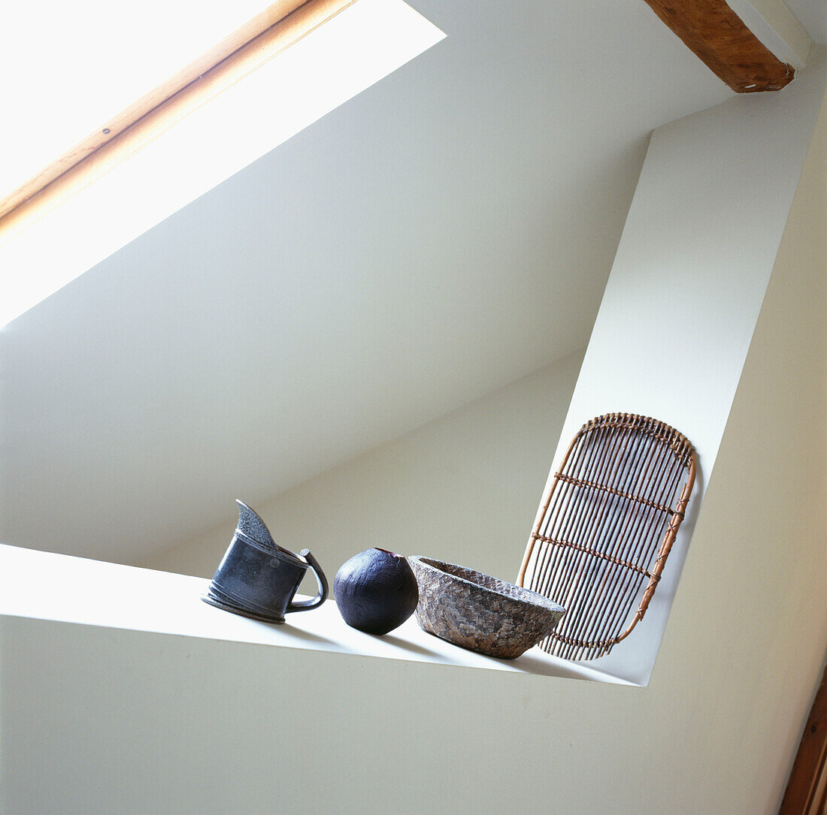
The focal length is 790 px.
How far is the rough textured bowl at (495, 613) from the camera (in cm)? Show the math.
Edges: (407, 559), (564, 613)
Real size ≈ 29.4 cm
Size in pixels = √((564 - 407)² + (613 - 559)²) = 166 px
Distance = focal length × real size / size in pixels = 790 × 29.4 / 166 = 139.9 cm
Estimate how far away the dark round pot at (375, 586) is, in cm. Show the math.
Edges: (376, 547), (376, 635)
Real size ≈ 14.0 cm
Size in pixels = 635 - 547 = 88 px
Distance = focal length × real size / size in pixels = 790 × 14.0 / 88 = 125.7 cm
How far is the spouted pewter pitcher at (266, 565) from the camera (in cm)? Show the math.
Edges: (223, 556), (328, 592)
Real size ≈ 15.5 cm
Size in pixels = √((328 - 223)² + (592 - 556)²) = 111 px
Distance = focal length × real size / size in pixels = 790 × 15.5 / 111 = 110.3 cm
